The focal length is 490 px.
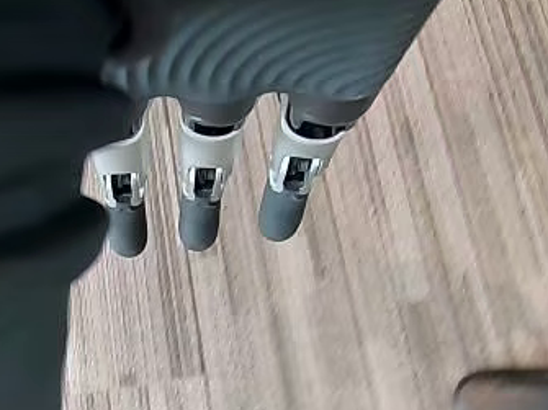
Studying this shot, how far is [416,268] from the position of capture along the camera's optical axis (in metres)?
0.599

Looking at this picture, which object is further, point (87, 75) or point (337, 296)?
point (337, 296)

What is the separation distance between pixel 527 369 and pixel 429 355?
9.1 centimetres

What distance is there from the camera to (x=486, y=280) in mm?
589

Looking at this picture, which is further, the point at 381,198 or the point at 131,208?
the point at 381,198

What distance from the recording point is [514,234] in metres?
0.603

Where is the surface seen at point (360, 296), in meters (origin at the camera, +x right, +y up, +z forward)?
(0.097, -0.106, 0.593)

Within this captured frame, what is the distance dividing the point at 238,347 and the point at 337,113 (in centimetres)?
49.3

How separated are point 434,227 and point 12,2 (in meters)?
0.606

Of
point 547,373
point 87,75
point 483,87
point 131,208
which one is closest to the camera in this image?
point 87,75

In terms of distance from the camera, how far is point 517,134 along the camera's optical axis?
0.638m

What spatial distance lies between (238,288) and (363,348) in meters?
0.159

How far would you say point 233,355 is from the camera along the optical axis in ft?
1.914

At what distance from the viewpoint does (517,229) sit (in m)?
0.604

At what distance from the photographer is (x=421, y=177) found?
2.073 ft

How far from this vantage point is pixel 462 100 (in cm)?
65.7

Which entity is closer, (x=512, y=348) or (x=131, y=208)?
(x=131, y=208)

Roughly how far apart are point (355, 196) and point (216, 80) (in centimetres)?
56.9

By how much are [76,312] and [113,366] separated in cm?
9.4

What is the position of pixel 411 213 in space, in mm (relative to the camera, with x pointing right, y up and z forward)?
(152, -13, 619)

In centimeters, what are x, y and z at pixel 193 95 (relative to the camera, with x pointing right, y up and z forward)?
(-1.2, 1.6, 7.4)

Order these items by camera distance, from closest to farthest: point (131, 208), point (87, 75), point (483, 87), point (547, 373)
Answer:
point (87, 75)
point (131, 208)
point (547, 373)
point (483, 87)

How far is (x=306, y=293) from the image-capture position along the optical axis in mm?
599
